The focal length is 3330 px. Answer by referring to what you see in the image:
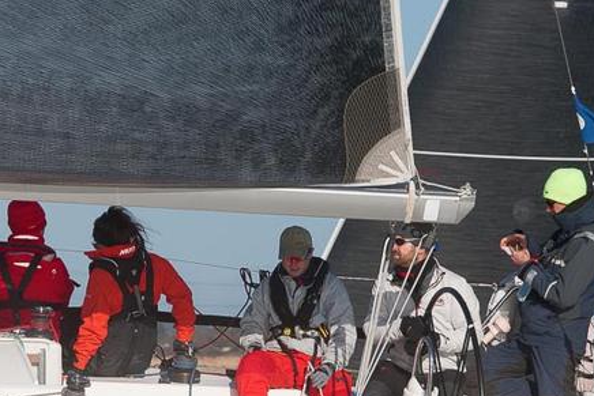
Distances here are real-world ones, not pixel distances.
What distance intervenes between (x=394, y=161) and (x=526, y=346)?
1041 mm

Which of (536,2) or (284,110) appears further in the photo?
(536,2)

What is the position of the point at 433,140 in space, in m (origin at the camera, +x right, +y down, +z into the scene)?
(1.31, -0.55, 31.73)

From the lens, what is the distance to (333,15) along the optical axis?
13531 millimetres

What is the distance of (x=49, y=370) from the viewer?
13795mm

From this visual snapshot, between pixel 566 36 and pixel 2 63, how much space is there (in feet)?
63.9

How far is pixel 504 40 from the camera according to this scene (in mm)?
31900

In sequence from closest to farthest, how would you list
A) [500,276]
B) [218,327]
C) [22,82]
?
[22,82]
[218,327]
[500,276]

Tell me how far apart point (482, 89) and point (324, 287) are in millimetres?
16809

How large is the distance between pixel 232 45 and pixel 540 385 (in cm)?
189

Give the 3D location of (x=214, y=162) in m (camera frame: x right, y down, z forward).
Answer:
(-0.33, -0.14, 13.37)

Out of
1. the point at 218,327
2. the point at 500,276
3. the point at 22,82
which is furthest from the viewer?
the point at 500,276

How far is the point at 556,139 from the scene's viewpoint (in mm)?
31503

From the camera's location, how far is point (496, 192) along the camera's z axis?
3139cm

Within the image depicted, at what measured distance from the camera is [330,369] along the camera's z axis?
14167 millimetres

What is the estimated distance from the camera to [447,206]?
43.8ft

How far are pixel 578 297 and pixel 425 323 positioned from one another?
64 cm

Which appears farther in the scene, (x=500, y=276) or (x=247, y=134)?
(x=500, y=276)

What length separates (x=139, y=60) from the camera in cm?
1336

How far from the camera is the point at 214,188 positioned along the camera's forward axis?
1332cm

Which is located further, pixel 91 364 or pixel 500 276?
pixel 500 276

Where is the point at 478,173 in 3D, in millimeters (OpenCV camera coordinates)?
(1723, -232, 31523)

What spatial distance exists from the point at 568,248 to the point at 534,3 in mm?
18544
